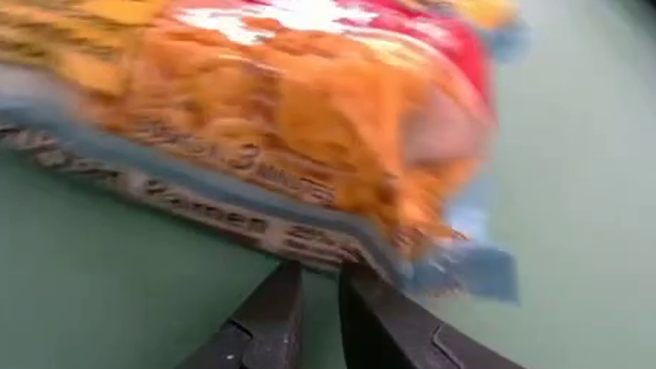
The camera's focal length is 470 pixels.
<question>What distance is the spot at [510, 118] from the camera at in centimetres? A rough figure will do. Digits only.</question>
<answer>17</answer>
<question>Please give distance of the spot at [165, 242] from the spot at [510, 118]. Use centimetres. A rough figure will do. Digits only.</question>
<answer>12</answer>
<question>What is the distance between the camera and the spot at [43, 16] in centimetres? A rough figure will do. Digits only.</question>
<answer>9</answer>
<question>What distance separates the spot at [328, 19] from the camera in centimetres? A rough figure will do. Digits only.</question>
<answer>11</answer>
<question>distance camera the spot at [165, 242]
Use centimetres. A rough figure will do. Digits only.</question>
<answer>10</answer>
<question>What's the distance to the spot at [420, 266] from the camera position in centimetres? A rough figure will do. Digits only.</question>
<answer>10</answer>
